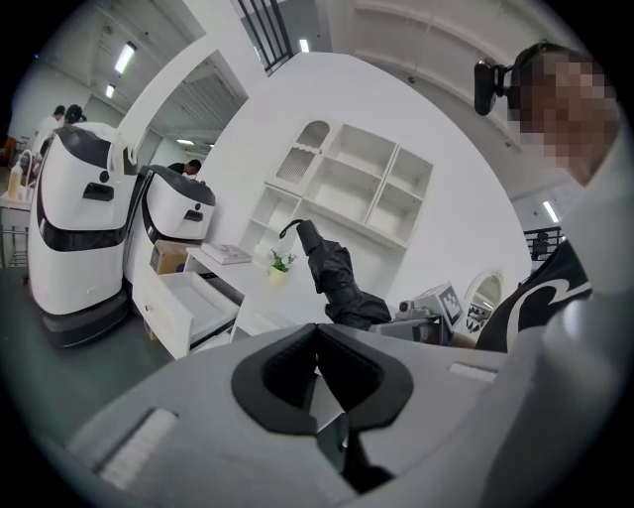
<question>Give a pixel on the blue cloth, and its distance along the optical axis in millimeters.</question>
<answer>No blue cloth in view.</answer>
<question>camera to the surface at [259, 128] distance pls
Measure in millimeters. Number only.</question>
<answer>1259</answer>
